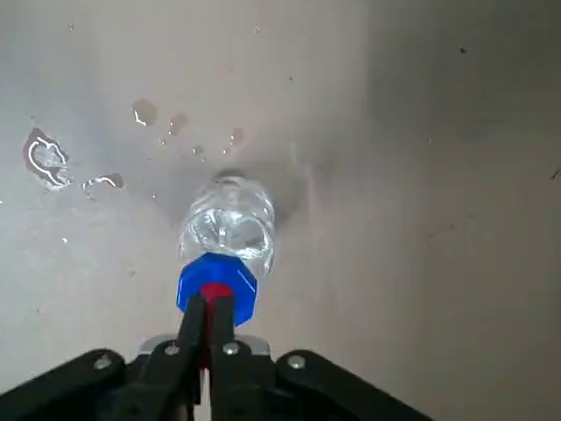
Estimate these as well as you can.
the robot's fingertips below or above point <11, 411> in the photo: above
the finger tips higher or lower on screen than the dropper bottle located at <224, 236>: lower
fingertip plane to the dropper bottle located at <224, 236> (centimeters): 5.7
